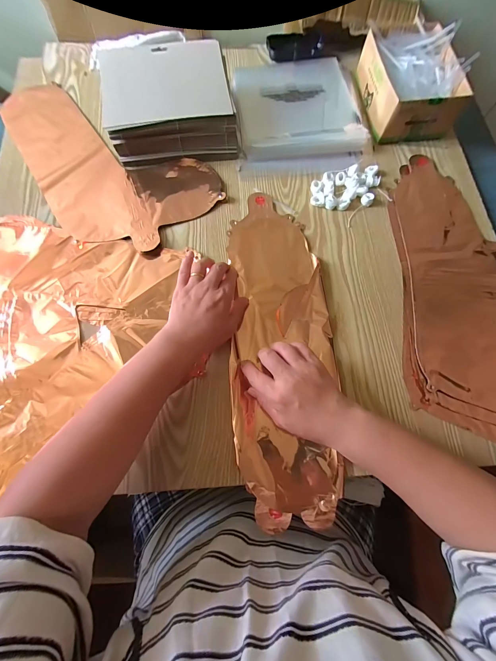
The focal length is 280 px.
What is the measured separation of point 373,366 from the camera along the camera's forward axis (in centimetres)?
37.5

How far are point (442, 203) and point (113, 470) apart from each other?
0.594 meters

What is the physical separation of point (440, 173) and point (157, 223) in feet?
1.601

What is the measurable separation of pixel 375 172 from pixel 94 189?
1.544 ft

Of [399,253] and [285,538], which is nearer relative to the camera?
[285,538]

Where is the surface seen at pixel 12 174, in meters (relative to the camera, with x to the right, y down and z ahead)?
(-0.399, -0.265, 0.469)

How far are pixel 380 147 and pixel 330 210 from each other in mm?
176

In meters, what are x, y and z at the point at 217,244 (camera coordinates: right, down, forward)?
(-0.047, -0.133, 0.429)

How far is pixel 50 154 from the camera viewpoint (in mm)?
484

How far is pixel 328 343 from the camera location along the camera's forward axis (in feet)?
1.221

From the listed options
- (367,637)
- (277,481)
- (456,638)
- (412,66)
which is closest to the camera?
(367,637)

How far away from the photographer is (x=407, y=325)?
39.3cm

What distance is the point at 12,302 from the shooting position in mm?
399

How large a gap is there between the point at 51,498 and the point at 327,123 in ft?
2.154

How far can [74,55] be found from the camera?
56.0 centimetres

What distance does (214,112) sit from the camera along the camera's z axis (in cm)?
42.2

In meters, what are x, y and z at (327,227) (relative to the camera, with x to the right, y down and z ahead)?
(0.128, -0.165, 0.444)

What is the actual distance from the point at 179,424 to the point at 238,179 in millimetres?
399

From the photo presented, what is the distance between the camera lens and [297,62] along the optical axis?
1.861ft

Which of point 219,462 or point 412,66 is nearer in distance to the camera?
point 219,462

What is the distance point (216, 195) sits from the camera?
0.450 meters

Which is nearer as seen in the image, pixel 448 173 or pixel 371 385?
pixel 371 385

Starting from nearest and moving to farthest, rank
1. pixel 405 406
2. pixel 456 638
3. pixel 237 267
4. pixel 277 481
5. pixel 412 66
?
pixel 456 638 → pixel 277 481 → pixel 405 406 → pixel 237 267 → pixel 412 66
